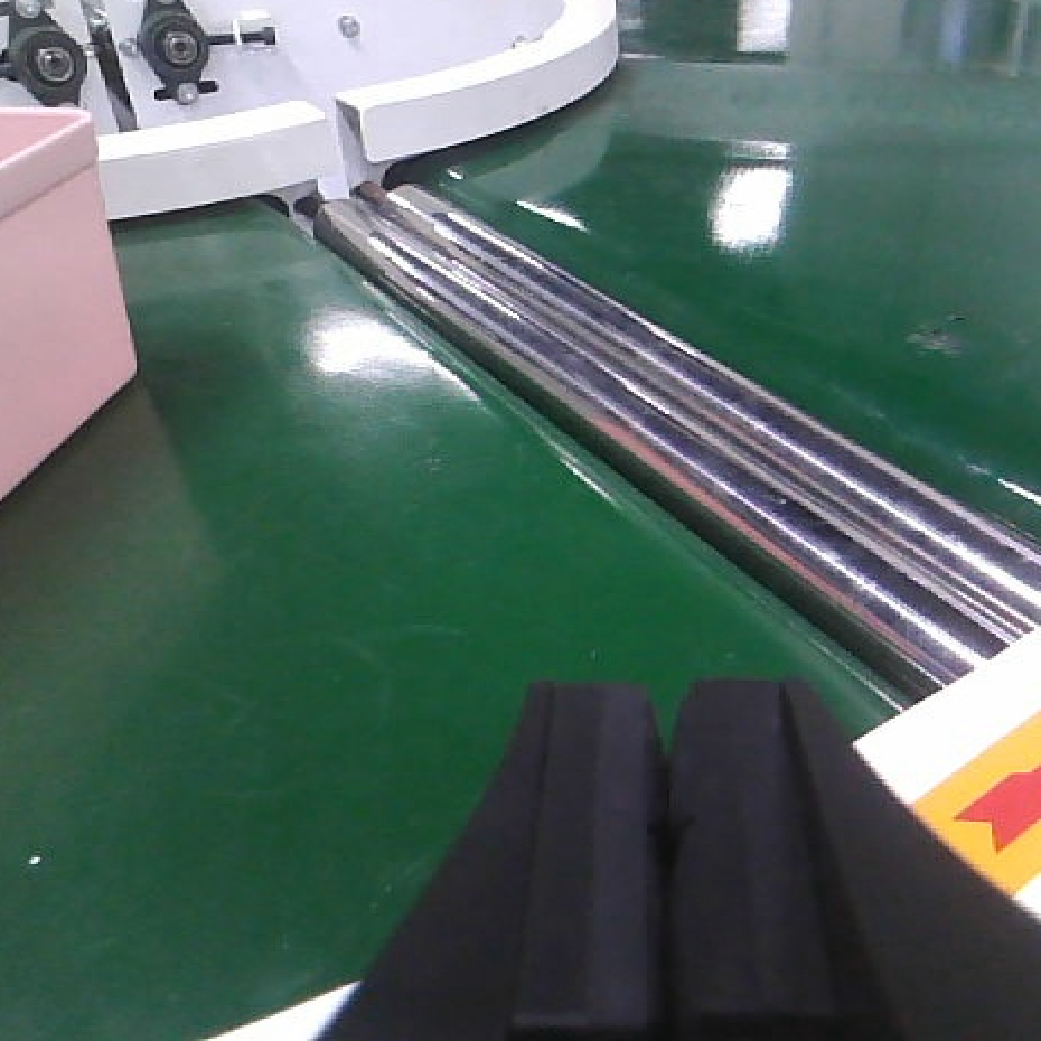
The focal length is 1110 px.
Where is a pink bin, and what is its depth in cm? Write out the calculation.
Pixel: (27, 303)
Edges: (42, 108), (42, 462)
Apparent size = 462 − 108 = 354 px
Physical size ≈ 12.6 cm
Depth = focal length × physical size ÷ apparent size = 1110 × 12.6 ÷ 354 = 39.5 cm
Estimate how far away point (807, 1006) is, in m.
0.07
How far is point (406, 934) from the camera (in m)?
0.08
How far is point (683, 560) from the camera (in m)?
0.35
